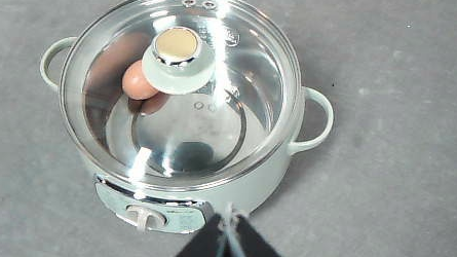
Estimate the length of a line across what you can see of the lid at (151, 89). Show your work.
Actual span ≈ 23.2 cm
Edges: (61, 89), (296, 89)
Span in the image = 296 - 61 = 235 px
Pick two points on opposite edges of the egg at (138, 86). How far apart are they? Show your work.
Actual span ≈ 3.9 cm
Edges: (128, 68), (145, 98)
Span in the image = √((145 - 128)² + (98 - 68)²) = 34 px
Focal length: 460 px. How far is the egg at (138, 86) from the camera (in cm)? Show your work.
Distance = focal length · actual span / span in the image = 460 · 3.9 / 34 = 52.8 cm
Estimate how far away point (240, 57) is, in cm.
52.4
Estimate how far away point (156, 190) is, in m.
0.412
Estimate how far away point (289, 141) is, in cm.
44.8
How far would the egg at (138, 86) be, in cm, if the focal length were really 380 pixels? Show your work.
Distance = focal length · actual span / span in the image = 380 · 3.9 / 34 = 43.6 cm
